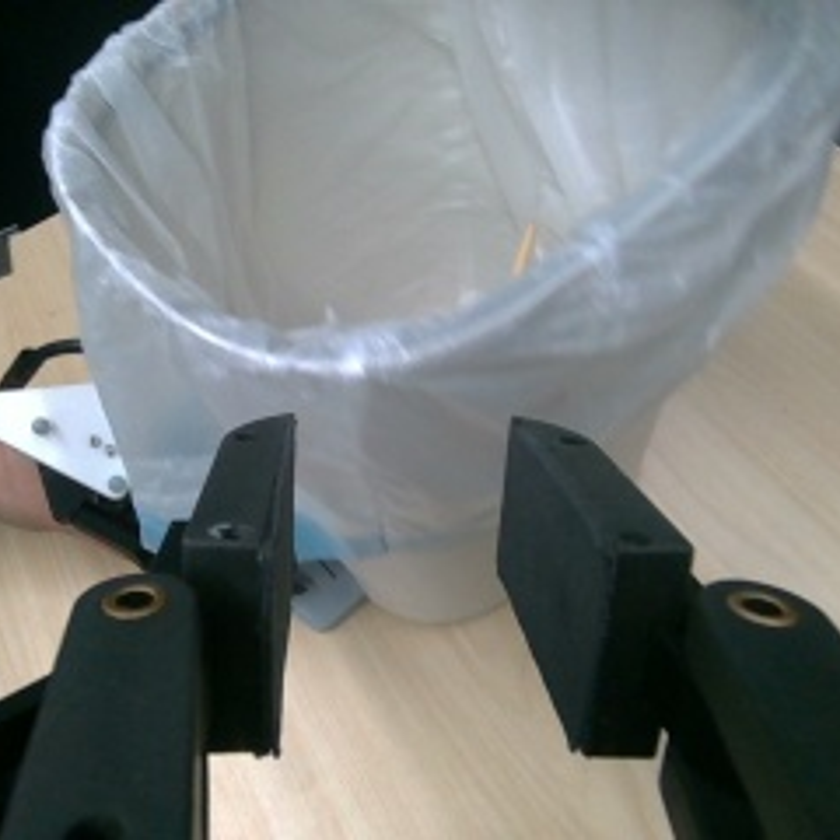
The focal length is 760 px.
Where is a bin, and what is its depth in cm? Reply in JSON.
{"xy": [442, 211], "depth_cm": 39.3}
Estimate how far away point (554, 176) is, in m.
0.32
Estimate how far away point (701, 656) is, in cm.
6.7
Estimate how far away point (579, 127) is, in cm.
29.6
